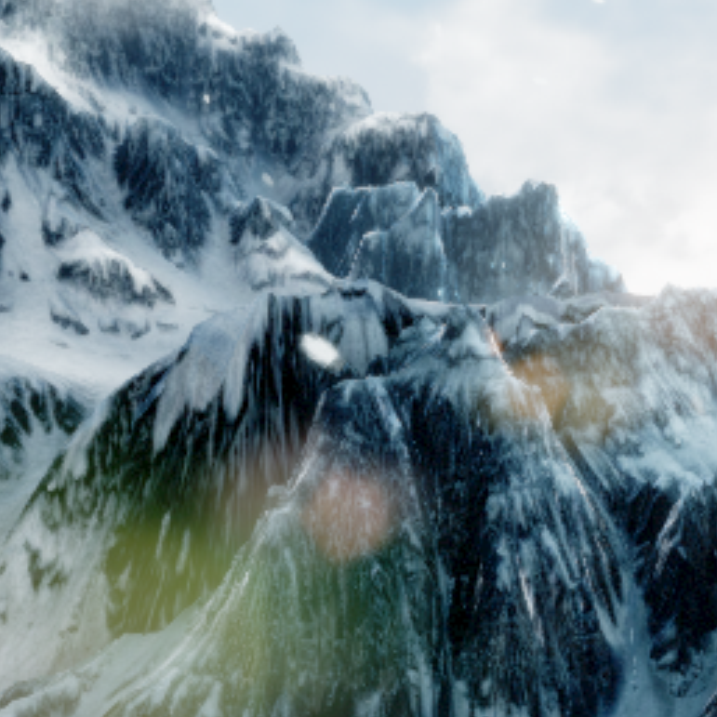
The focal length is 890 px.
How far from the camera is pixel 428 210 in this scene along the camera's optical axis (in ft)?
85.8

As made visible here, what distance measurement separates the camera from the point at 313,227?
96.3 feet

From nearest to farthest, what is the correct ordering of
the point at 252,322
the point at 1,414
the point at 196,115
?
the point at 252,322
the point at 1,414
the point at 196,115

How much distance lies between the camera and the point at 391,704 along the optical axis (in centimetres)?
518

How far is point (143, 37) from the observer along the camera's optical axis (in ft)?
115

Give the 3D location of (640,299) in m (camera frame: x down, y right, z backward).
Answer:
(-0.58, 2.93, -9.03)

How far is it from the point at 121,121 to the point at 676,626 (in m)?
27.1

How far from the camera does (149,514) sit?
7.15 metres

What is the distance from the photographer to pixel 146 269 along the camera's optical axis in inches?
782

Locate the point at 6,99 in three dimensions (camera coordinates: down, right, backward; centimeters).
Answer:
(-590, -803, -2258)

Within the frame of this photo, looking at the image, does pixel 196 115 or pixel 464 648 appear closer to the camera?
pixel 464 648

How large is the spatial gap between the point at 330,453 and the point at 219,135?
27922 millimetres

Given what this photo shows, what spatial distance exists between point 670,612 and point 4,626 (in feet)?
16.2

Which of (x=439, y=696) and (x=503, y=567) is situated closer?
(x=439, y=696)

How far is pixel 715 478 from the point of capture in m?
6.64

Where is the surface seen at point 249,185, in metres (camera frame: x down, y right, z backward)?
(-5.66, -3.47, -31.35)

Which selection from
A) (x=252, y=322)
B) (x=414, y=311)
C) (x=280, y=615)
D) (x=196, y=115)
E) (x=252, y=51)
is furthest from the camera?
(x=252, y=51)

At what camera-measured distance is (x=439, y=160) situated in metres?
30.1

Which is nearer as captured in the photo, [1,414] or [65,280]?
[1,414]

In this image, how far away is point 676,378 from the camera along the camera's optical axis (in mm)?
7808

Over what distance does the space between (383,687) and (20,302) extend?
44.4ft

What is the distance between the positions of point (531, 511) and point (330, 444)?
153cm

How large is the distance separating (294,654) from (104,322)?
43.2 ft
